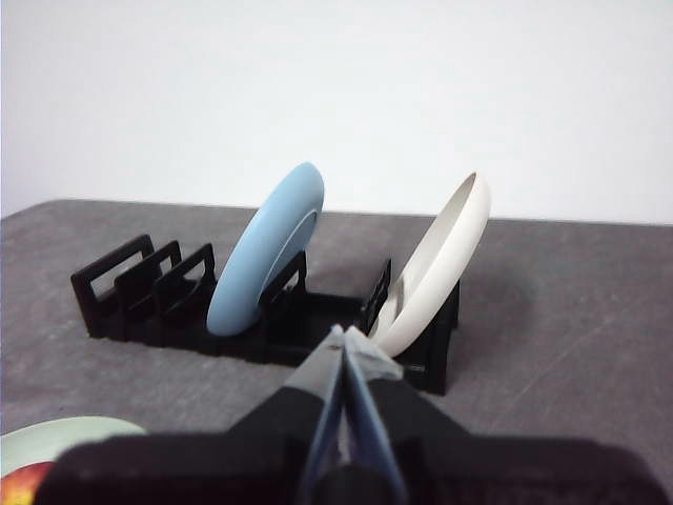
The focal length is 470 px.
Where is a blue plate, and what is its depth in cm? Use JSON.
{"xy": [264, 253], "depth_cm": 40.4}
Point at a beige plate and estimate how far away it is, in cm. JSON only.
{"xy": [442, 263], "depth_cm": 35.3}
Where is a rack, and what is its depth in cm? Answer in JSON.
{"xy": [137, 289], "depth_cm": 53.8}
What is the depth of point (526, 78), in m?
0.694
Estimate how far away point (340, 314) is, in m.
0.551
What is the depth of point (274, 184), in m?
0.877
